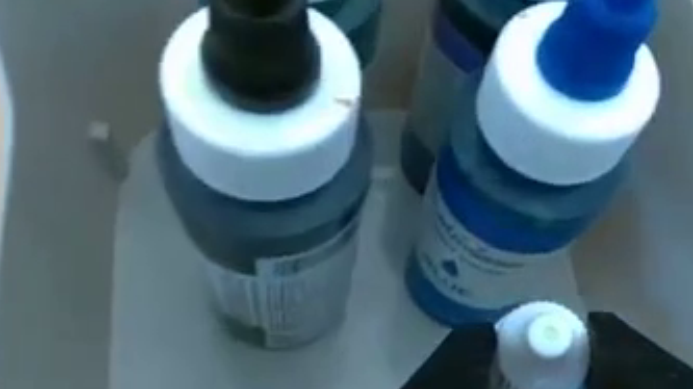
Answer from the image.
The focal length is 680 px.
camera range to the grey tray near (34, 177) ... 144 millimetres
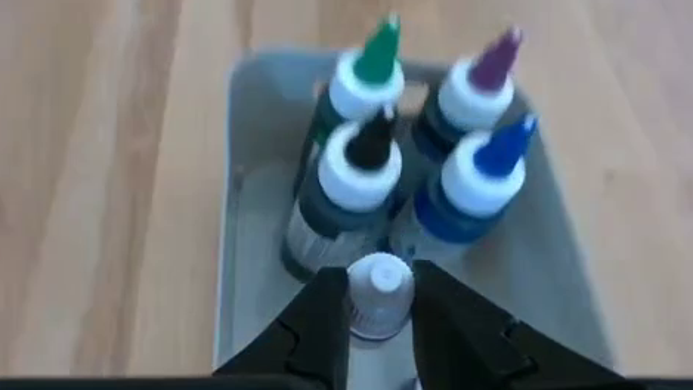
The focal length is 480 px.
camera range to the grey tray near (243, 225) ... 246 millimetres
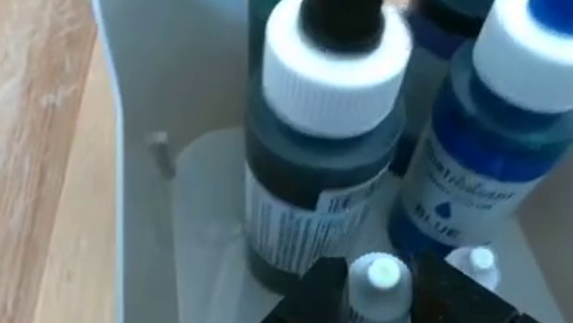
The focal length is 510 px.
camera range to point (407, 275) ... 95 millimetres
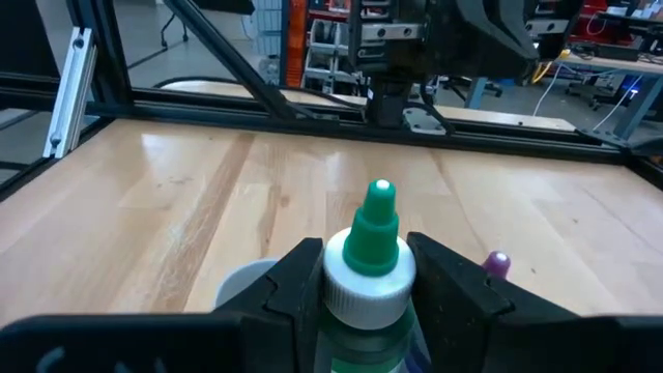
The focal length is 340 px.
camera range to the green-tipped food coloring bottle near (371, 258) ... 87 millimetres
